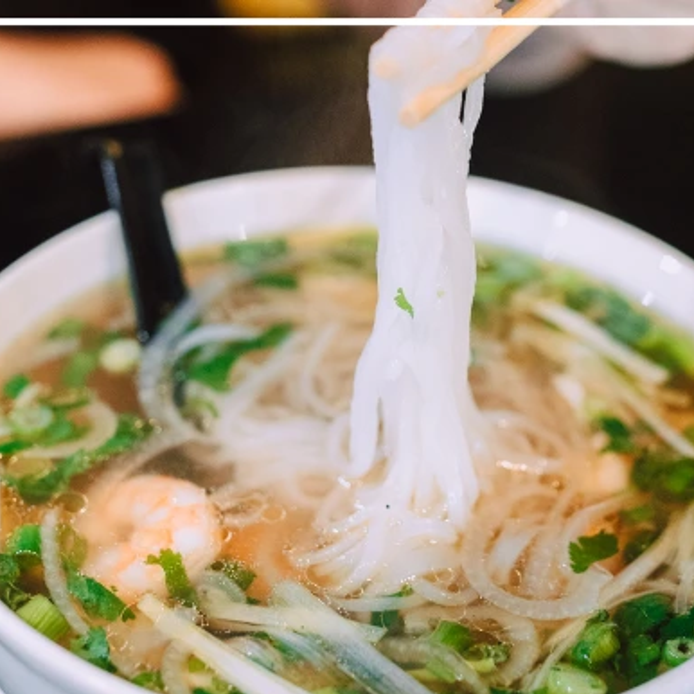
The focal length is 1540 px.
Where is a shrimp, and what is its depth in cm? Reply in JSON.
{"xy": [150, 533], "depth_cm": 35.8}
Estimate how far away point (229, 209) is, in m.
0.456
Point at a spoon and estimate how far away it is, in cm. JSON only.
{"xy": [142, 231], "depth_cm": 43.0}
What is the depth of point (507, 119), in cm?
58.5
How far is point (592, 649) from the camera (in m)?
0.335
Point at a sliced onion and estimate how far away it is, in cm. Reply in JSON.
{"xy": [247, 673], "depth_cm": 32.6}
